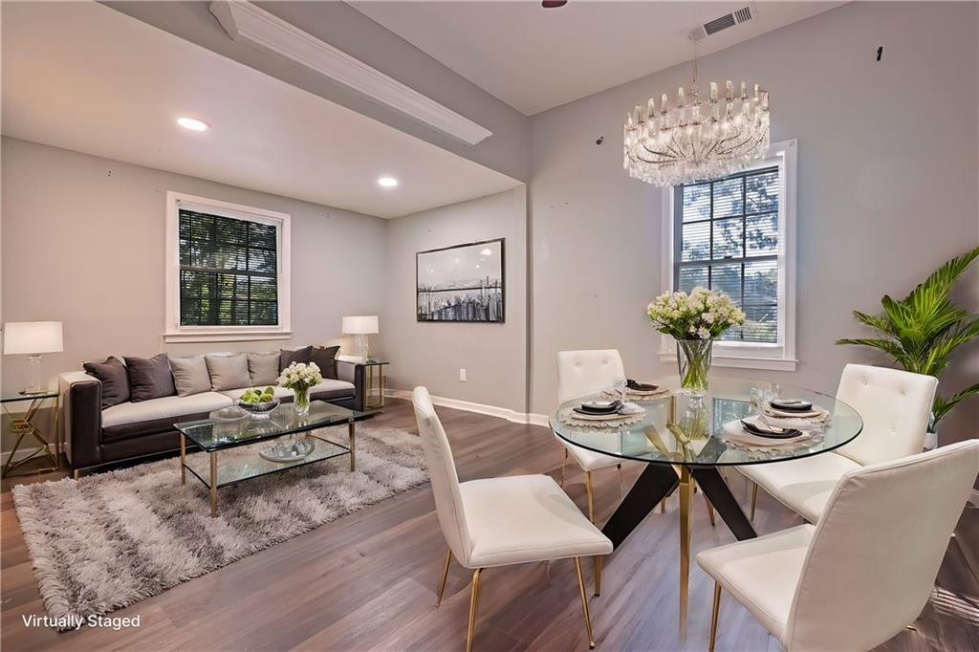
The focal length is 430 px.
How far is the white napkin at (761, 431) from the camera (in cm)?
153.4
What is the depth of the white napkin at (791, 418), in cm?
172.0
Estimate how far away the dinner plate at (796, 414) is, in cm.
176.8
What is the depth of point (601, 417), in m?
1.81
